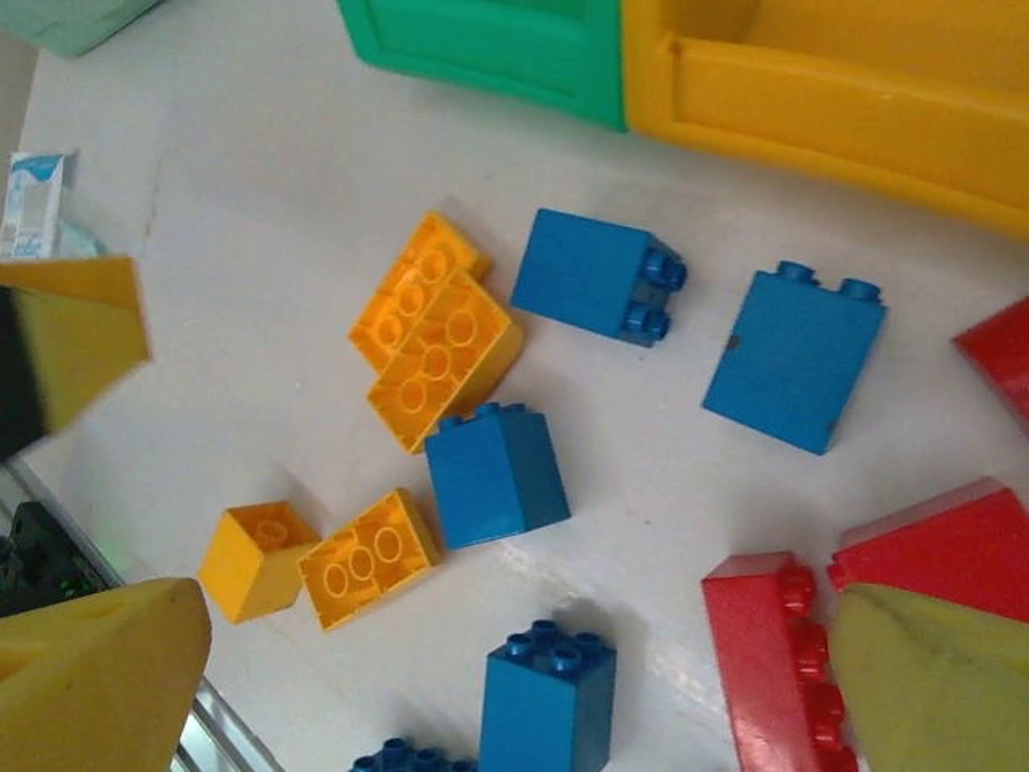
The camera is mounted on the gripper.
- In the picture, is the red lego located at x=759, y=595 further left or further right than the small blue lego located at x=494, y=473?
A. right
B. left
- A.
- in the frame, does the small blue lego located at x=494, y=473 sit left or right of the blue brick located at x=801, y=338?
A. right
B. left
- B.
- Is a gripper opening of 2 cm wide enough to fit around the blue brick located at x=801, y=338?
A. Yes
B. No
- B.
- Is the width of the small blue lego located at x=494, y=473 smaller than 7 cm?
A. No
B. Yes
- B.
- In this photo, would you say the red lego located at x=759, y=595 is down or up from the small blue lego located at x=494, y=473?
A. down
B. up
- A.
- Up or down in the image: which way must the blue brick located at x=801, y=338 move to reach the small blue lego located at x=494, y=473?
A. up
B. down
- B.
